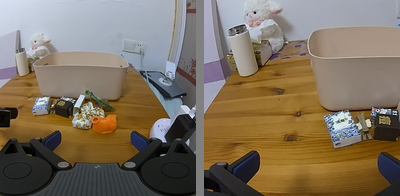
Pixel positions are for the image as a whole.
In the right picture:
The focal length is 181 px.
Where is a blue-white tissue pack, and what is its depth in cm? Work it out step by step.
Pixel: (342, 128)
Opposite edges: (329, 133), (356, 123)
Size in pixels = sqrt((356 - 329)^2 + (133 - 123)^2) = 29 px
Physical size ≈ 4.9 cm
Depth = focal length * physical size / size in pixels = 181 * 4.9 / 29 = 30.6 cm
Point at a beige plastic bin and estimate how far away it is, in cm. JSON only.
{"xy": [379, 68], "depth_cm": 28.1}
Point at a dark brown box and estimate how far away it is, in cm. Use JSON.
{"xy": [387, 127], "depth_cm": 27.6}
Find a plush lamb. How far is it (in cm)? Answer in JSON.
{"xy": [262, 21], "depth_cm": 59.4}
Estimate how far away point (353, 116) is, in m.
0.35
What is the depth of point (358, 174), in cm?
25.0
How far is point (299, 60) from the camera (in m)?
0.58
